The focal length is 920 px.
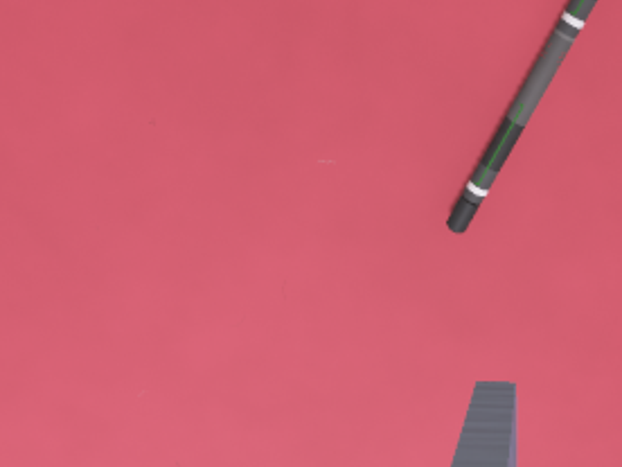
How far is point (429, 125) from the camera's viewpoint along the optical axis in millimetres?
315

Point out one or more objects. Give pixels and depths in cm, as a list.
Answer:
- pen (548, 62): 28.9 cm

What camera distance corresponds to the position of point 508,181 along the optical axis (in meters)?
0.32

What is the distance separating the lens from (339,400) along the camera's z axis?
371mm

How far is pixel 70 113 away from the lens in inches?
13.35
